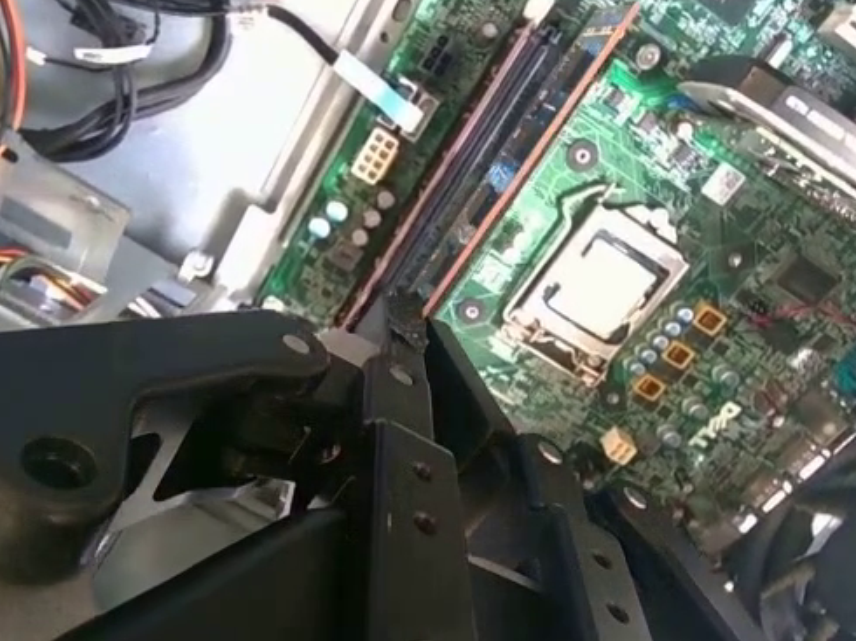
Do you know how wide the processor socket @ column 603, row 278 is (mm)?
49 mm.
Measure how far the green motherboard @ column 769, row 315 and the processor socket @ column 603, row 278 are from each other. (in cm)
7.1 cm.
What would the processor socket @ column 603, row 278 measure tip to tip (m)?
0.072 m.
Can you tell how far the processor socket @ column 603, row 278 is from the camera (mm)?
278 mm.
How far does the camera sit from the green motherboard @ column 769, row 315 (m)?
0.281 m.
